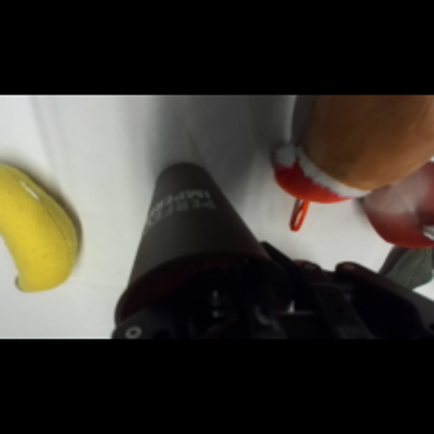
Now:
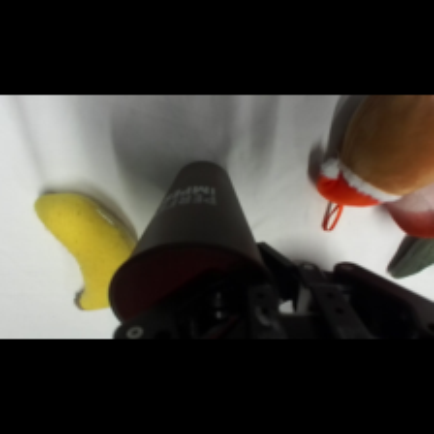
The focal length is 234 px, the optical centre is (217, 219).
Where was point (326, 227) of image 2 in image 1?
[293, 226]
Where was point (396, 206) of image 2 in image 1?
[370, 206]
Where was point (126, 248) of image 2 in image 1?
[53, 227]
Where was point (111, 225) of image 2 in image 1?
[35, 200]
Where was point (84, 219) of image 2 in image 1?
[1, 190]
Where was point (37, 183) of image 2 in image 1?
out of view
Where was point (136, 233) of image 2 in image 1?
[77, 214]
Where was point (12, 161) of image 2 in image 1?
out of view
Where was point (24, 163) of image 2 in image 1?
out of view
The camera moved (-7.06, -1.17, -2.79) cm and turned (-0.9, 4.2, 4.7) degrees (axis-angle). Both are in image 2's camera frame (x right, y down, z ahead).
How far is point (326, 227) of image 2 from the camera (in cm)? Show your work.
Same point in image 1: (293, 226)
Lens distortion: small
Corrected for the turn = (293, 226) rotated by (0.9, -4.2, -4.7) degrees = (275, 217)
Disparity in x = 275 − 326 = -51 px
Pixels from centre = 275 − 217 = 58 px
Depth = (focal length × move right − pixels from centre × move ahead) ÷ disparity = (234 × (-7.06) − 58 × (-2.79)) ÷ (-51) = (-1652.04 − (-161.82)) ÷ (-51) = -1490.22 ÷ (-51) = 29.2 cm
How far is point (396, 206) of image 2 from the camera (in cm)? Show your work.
Same point in image 1: (370, 206)
Lens distortion: small
Corrected for the turn = (370, 206) rotated by (0.9, -4.2, -4.7) degrees = (345, 192)
Disparity in x = 345 − 396 = -51 px
Pixels from centre = 345 − 217 = 128 px
Depth = (focal length × move right − pixels from centre × move ahead) ÷ disparity = (234 × (-7.06) − 128 × (-2.79)) ÷ (-51) = (-1652.04 − (-357.12)) ÷ (-51) = -1294.92 ÷ (-51) = 25.4 cm
